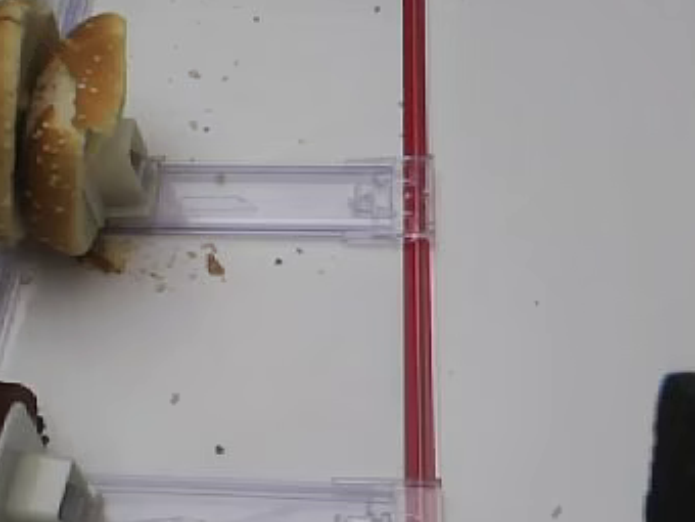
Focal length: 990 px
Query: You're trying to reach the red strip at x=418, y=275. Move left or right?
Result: right
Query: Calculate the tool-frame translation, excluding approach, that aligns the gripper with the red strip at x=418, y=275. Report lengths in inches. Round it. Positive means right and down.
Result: [2, 4]
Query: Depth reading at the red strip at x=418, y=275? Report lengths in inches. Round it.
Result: 15
